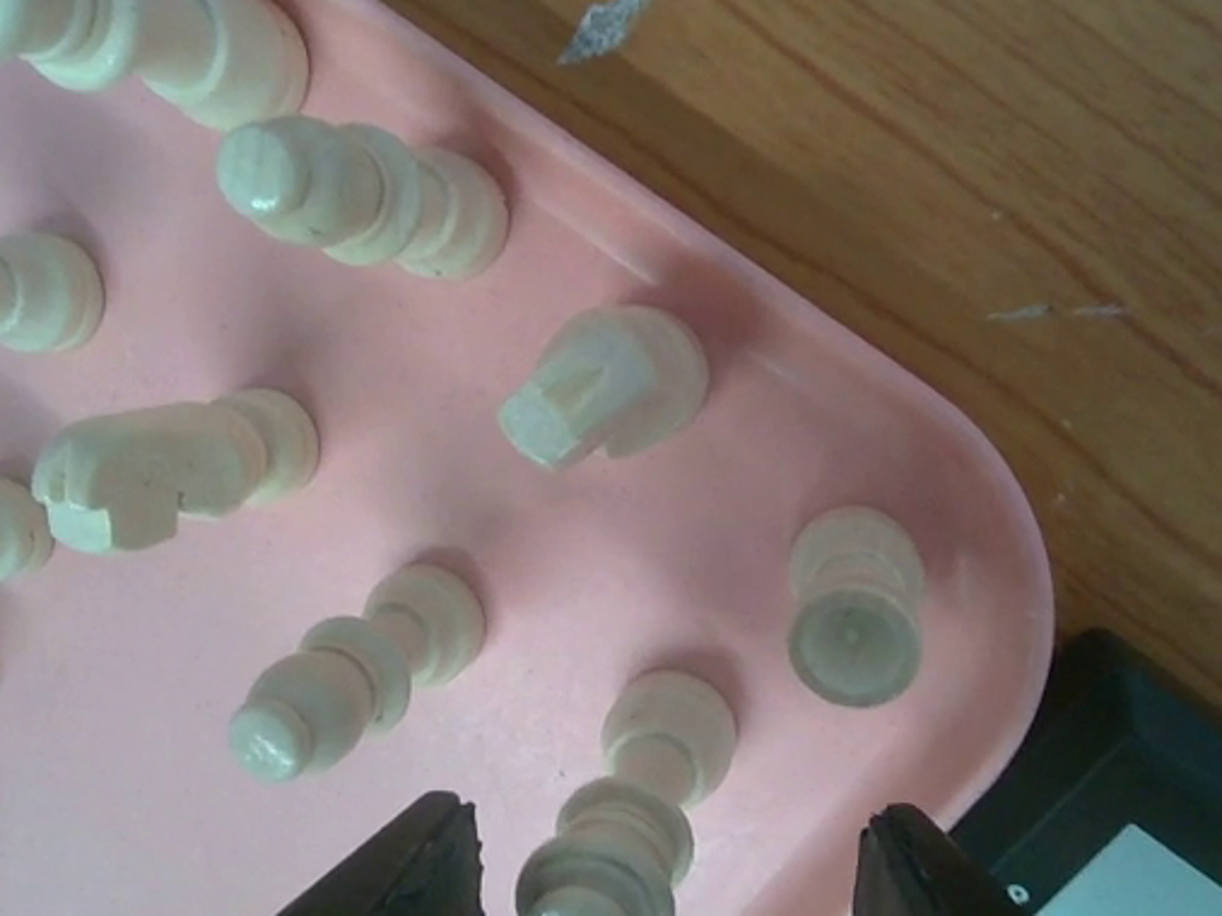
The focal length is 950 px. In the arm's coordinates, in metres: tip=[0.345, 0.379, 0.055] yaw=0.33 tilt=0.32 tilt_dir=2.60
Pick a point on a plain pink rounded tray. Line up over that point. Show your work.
Plain pink rounded tray: at (83, 842)
Where the gripper would land: (676, 851)
Offset right in the picture ~ -0.113 m
Offset up in the picture ~ -0.036 m
Picture right, in the arm's axes = (cos(yaw), sin(yaw)) = (cos(0.33), sin(0.33)) = (0.946, 0.324)
Picture up, in the arm's axes = (-sin(yaw), cos(yaw)) = (-0.324, 0.946)
Move = offset right * picture right + offset up * picture up = -0.113 * (0.946, 0.324) + (-0.036) * (-0.324, 0.946) = (-0.095, -0.071) m
Target = tip + move = (0.345, 0.379) + (-0.095, -0.071) = (0.250, 0.308) m
Distance to move = sqrt((-0.095)**2 + (-0.071)**2) = 0.119 m
Lined up before moving (within 0.02 m)? 0.119 >= 0.02, so no
